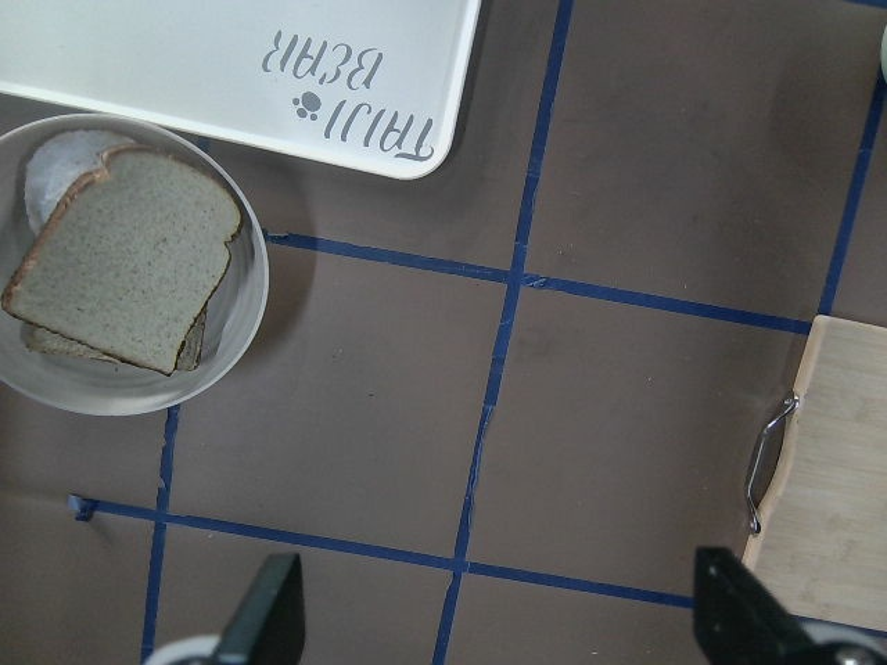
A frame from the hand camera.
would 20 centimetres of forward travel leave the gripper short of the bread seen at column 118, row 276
yes

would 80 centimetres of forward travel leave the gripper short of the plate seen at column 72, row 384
no

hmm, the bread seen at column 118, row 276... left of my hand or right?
left

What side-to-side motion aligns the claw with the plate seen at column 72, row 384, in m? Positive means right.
-0.289

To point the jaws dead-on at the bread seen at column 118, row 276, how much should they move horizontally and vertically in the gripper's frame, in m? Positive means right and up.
[-0.226, 0.071]

